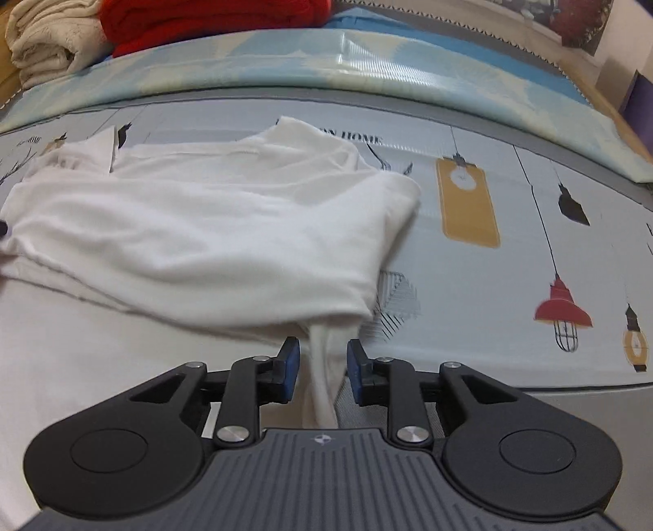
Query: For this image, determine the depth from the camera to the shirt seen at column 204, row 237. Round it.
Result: Along the camera's viewing axis, the shirt seen at column 204, row 237 is 18 centimeters out.
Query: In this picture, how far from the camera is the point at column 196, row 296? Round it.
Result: The point at column 196, row 296 appears at a camera distance of 18 centimeters.
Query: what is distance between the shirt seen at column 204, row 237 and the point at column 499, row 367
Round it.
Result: The distance of the shirt seen at column 204, row 237 from the point at column 499, row 367 is about 22 centimeters.
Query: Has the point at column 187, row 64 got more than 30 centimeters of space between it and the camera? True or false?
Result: True
